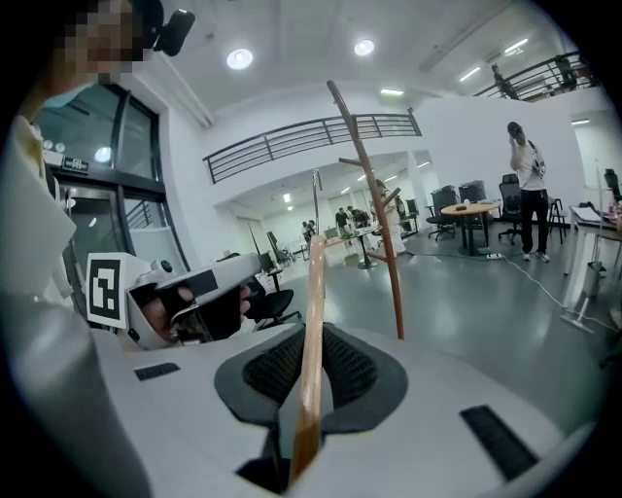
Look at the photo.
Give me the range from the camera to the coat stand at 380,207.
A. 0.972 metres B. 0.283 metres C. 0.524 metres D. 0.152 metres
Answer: C
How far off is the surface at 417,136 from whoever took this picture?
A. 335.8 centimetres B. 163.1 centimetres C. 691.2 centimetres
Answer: A
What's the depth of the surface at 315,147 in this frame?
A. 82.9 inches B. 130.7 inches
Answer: B
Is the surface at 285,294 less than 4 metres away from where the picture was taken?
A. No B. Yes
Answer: B
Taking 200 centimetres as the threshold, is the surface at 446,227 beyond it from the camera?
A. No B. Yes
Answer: B
